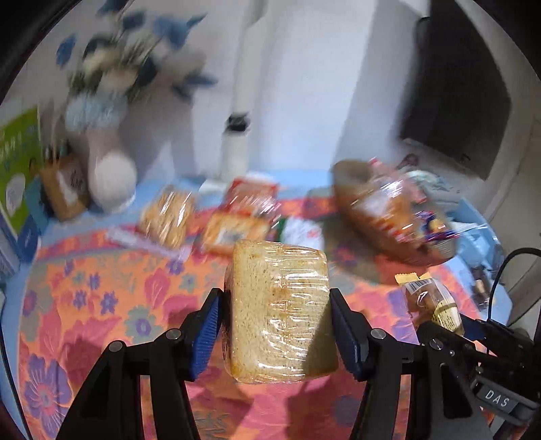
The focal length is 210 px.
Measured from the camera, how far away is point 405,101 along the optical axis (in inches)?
15.05

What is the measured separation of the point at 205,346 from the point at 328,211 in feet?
1.02

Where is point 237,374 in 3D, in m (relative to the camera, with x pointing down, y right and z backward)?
(0.061, -0.015, -0.079)

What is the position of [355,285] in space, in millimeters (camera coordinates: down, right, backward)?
(60, 111, -256)

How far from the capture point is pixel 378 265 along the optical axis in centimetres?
28.4

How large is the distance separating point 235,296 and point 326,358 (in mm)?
57

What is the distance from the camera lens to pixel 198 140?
1.160 ft

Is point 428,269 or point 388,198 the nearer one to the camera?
point 388,198

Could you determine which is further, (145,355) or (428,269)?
(428,269)

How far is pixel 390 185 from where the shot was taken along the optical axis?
25.1 centimetres

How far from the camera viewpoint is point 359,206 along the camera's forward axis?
0.26m

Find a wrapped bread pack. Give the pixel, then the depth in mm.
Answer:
(279, 313), 99 mm

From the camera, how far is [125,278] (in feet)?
0.69

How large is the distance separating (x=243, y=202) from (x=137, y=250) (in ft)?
0.53

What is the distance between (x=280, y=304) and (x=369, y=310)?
184 mm

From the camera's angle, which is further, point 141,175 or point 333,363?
point 141,175

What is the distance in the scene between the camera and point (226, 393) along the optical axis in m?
0.15

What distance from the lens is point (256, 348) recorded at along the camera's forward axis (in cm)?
8.8
